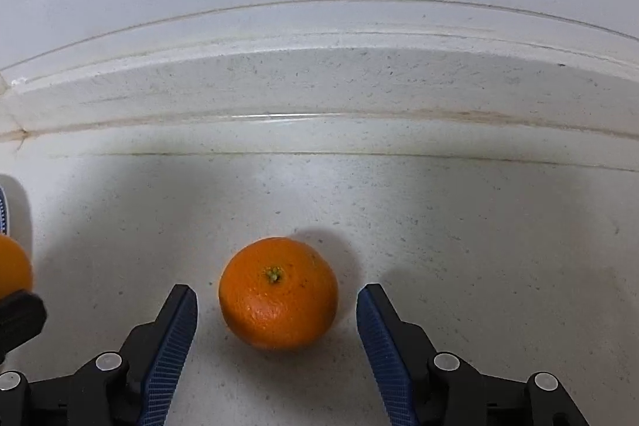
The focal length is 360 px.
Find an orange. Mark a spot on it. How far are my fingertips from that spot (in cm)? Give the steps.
Where the fingertips would meet: pixel (279, 294), depth ≈ 12.9 cm
Orange: pixel (279, 292), depth ≈ 10.9 cm
Forward = object depth - fingertip depth = 10.9 - 12.9 = -2.0 cm
Right of the fingertips ≈ 0.0 cm
Down from the fingertips ≈ -0.6 cm
Total distance = √(forward² + right² + down²) = √((-2.0)² + 0.0² + (-0.6)²) = 2.1 cm
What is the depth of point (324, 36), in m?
0.16
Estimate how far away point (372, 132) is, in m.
0.18
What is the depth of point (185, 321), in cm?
10.6
